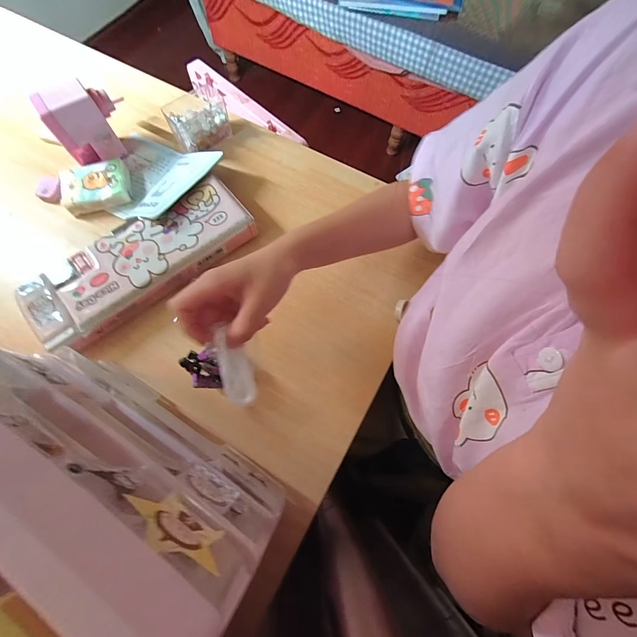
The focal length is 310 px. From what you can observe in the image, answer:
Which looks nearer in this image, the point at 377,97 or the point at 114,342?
the point at 114,342

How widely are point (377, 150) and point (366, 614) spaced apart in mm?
1560

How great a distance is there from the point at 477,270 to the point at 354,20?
1211 mm

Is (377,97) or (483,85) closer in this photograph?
(483,85)

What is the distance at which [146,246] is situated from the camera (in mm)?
332

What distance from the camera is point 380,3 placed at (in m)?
0.948

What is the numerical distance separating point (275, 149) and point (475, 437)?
0.405m

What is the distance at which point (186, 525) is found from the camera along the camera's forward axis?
0.144m

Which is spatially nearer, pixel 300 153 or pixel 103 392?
pixel 103 392

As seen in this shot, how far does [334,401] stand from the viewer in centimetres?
31.7

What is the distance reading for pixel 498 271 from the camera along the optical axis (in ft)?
0.621

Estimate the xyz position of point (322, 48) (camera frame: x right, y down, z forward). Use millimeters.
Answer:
(16, -1003, 1158)

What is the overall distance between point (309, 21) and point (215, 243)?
1.182 metres

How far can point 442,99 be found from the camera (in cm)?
110.0

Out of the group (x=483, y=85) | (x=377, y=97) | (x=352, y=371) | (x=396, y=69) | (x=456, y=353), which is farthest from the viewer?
(x=377, y=97)

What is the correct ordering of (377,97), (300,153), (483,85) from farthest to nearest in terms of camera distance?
(377,97)
(483,85)
(300,153)

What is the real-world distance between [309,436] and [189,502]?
0.156 meters

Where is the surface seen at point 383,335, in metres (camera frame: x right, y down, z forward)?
(0.070, 0.018, 0.336)

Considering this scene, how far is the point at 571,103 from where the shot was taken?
152 millimetres

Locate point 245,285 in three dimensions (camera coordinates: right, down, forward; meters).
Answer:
(-0.054, -0.024, 0.230)

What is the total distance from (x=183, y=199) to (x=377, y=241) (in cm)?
22.1

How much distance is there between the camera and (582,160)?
0.486 feet

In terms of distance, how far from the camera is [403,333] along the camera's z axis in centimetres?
27.0
